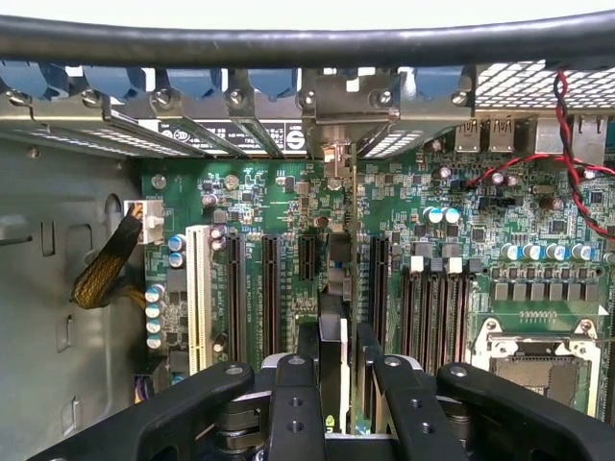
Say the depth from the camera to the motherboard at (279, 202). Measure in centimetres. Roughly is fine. approximately 22 cm
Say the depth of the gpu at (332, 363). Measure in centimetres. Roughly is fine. approximately 13 cm
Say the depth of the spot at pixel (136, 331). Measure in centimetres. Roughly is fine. approximately 23 cm
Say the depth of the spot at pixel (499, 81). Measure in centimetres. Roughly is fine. approximately 13 cm
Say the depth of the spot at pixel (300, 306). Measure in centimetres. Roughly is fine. approximately 22 cm
